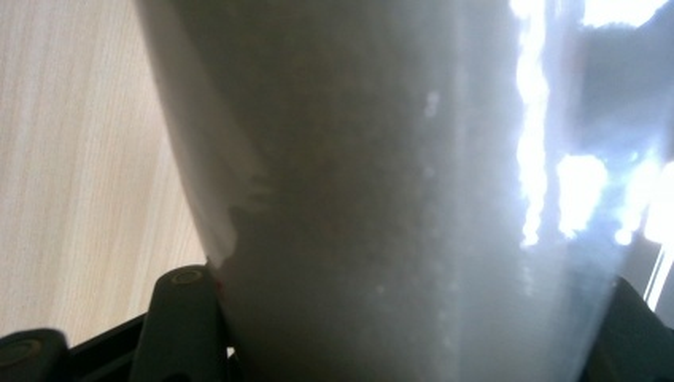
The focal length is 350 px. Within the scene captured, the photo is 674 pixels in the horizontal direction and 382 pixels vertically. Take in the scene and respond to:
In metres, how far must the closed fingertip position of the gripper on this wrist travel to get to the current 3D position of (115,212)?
0.165

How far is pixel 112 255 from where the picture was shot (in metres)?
0.204

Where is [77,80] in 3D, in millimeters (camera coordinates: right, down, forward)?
(-124, -53, 164)

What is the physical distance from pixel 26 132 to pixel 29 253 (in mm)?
56

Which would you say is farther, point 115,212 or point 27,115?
point 115,212

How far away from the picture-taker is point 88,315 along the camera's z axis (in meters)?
0.197

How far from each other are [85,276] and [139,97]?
104mm

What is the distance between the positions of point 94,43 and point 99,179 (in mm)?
69

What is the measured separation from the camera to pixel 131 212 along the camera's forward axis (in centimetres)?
21.2

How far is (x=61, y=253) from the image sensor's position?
174 mm

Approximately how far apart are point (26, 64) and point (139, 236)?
114 mm

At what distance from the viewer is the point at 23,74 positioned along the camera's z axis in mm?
143

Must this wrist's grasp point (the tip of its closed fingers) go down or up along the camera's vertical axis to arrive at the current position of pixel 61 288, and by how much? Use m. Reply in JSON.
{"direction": "down", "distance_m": 0.044}

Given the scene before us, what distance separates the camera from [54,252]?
17.1 cm

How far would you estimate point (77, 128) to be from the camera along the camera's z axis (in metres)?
0.168

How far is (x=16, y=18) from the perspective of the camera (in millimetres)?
137

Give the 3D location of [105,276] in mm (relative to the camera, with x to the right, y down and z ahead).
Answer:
(-136, 50, 202)

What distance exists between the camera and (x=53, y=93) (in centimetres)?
15.5

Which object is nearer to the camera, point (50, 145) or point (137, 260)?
point (50, 145)

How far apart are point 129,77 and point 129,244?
0.101 meters

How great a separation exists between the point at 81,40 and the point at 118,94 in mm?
31

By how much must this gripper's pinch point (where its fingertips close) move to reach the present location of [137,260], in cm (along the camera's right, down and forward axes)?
(-13.8, 3.9, 11.2)

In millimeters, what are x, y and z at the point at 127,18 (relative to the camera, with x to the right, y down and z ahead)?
(-111, -92, 183)

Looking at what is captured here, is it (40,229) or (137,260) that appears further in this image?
(137,260)
